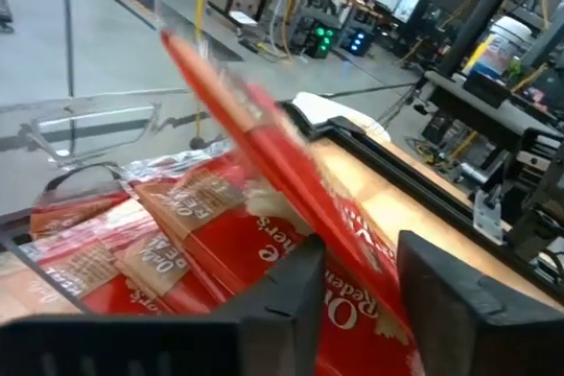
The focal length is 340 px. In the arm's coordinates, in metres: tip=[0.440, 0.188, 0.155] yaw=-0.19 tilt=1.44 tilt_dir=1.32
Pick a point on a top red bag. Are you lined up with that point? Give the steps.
Top red bag: at (240, 106)
Spot straight below the gripper: (362, 250)
Offset right in the image ≈ -0.052 m
Offset up in the image ≈ 0.013 m
Image right, in the arm's axes = (cos(yaw), sin(yaw)) = (cos(-0.19), sin(-0.19)) = (0.982, -0.189)
Image up, in the arm's axes = (-sin(yaw), cos(yaw)) = (0.189, 0.982)
Move = offset right × image right + offset up × image up = -0.052 × (0.982, -0.189) + 0.013 × (0.189, 0.982) = (-0.049, 0.023) m
Goal = tip + move = (0.440, 0.188) + (-0.049, 0.023) = (0.391, 0.211) m
Length of the move = √((-0.049)² + 0.023²) = 0.054 m
Lined up (within 0.02 m)? 0.054 ≥ 0.02, so no
